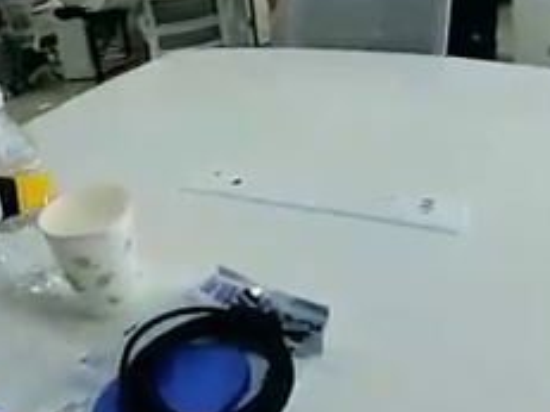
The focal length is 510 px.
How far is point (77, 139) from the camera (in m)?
0.742
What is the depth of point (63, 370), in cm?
33.5
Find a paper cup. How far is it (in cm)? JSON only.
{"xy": [108, 260], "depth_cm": 34.6}
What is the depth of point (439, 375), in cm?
29.1
